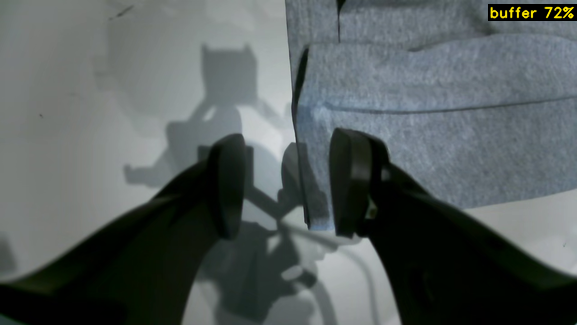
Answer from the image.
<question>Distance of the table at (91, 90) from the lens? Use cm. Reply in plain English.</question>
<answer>About 19.5 centimeters from the camera.</answer>
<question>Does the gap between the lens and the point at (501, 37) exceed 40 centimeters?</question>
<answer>No.</answer>
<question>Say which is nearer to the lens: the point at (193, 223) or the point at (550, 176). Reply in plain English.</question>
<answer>The point at (193, 223) is nearer.</answer>
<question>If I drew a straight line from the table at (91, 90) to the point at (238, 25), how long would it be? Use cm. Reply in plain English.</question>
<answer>Best guess: 12.9 centimeters.</answer>
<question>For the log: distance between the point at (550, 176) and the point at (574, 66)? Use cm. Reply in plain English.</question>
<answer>About 8.9 centimeters apart.</answer>
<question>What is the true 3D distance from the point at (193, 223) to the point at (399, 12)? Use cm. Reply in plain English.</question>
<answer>My estimate is 20.8 centimeters.</answer>
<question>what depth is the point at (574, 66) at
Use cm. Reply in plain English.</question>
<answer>18.8 centimeters or so.</answer>
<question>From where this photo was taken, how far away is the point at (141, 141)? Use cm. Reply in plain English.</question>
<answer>19.3 centimeters from the camera.</answer>
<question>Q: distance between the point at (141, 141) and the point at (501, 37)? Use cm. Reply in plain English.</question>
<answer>About 29.2 centimeters, straight-line.</answer>
